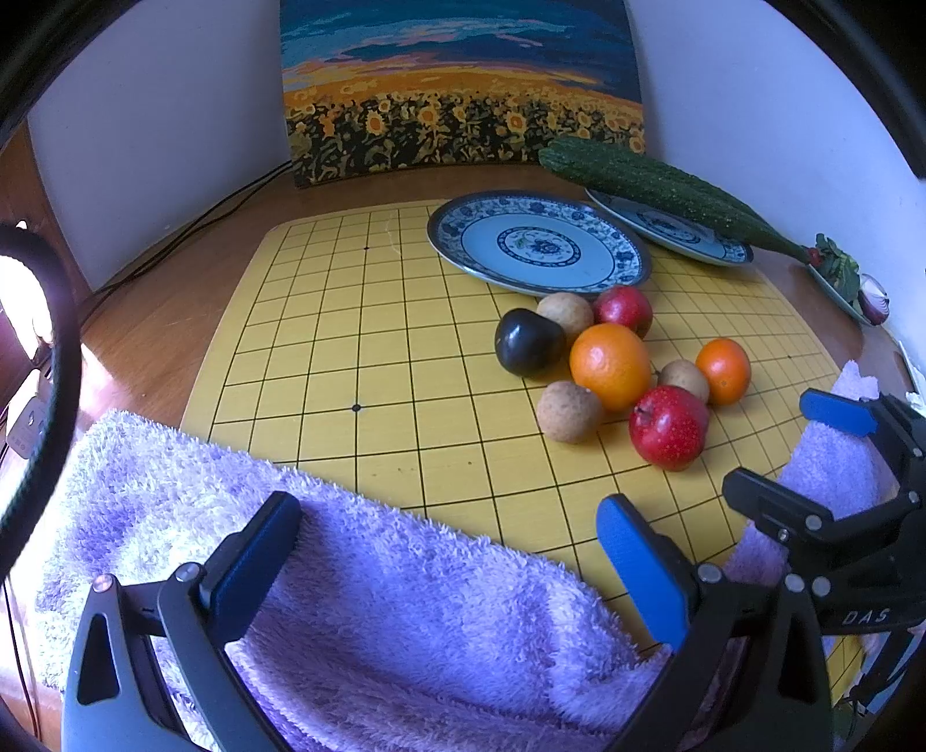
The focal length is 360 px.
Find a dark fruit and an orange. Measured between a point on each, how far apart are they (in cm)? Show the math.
Dark fruit: pixel (528, 341), depth ≈ 13.5 cm
Orange: pixel (609, 361), depth ≈ 12.3 cm
Offset across the image ≈ 3.0 cm
Depth offset = 13.5 − 12.3 = 1.2 cm
Total distance = √(offset across the image² + depth offset²) = √(3.0² + 1.2²) = 3.2 cm
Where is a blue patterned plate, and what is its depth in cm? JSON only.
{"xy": [535, 244], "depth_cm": 21.8}
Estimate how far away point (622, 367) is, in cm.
12.1
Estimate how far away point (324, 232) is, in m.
0.25
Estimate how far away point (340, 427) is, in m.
0.14
